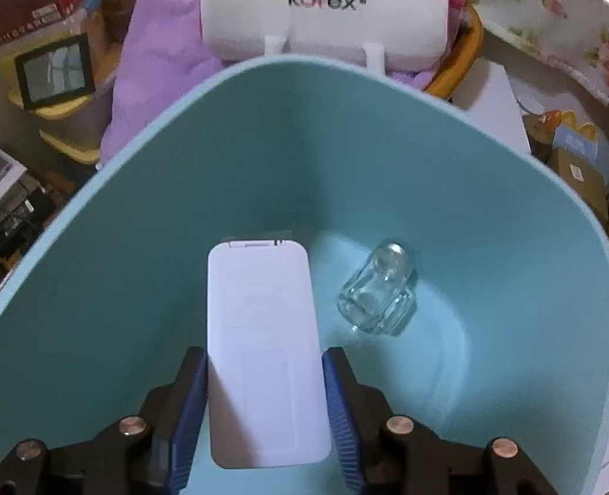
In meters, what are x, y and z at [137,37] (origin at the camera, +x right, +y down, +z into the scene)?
(-0.320, -0.426, 0.579)

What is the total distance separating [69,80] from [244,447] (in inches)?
31.72

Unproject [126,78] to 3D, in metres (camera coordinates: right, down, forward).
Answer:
(-0.299, -0.297, 0.522)

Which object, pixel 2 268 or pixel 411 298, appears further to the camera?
pixel 2 268

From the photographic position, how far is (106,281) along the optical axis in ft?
0.467

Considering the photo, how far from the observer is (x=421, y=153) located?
0.202 m

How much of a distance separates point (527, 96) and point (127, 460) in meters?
1.003

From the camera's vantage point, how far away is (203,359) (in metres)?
0.113

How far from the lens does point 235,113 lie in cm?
18.5

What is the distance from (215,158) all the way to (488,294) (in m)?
0.202

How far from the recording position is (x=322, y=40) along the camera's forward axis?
463 mm

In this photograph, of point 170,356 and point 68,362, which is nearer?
point 68,362

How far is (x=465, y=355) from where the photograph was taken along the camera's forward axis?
0.873 feet

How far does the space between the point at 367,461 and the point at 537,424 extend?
148 mm

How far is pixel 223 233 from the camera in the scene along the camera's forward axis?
233mm

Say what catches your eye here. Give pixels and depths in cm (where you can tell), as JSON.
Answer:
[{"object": "flat white rectangular case", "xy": [261, 342], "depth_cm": 12.7}, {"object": "small glass jar", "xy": [377, 290]}, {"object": "light blue tub", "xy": [96, 278], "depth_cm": 13.6}]

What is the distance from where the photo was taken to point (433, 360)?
0.878 ft

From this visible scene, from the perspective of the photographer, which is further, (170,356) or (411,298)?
(411,298)
